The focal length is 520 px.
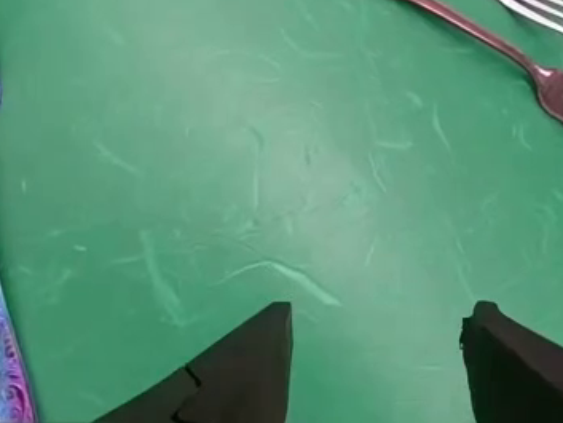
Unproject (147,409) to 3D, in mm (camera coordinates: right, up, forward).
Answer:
(-16, -24, 63)

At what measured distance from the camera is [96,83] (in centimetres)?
22.7

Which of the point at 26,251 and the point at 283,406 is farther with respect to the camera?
the point at 26,251

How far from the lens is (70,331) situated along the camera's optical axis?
0.683 feet

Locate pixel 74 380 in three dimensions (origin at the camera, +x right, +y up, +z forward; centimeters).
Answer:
(-8.0, -6.6, 20.5)

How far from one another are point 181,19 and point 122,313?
0.13m

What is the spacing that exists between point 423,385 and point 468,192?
89 millimetres

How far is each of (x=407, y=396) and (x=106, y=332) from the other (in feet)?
0.42

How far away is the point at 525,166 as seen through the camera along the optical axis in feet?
0.78

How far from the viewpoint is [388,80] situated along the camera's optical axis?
24.0 cm

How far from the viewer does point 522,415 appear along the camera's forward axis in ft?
0.24

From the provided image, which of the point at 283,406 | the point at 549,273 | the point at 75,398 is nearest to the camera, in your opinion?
the point at 283,406

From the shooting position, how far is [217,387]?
6.8cm

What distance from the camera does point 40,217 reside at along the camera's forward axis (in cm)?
21.5

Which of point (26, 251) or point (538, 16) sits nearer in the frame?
point (26, 251)

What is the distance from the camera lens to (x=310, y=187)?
0.745 feet

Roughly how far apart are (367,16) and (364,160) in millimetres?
70

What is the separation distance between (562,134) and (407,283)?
0.11 meters

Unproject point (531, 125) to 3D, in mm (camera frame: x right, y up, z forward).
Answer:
(122, 42, 242)

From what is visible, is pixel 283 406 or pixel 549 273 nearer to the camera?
pixel 283 406

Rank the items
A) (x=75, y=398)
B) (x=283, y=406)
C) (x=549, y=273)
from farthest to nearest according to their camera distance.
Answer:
1. (x=549, y=273)
2. (x=75, y=398)
3. (x=283, y=406)

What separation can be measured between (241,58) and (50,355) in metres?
0.15

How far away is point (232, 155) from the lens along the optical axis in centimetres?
22.7
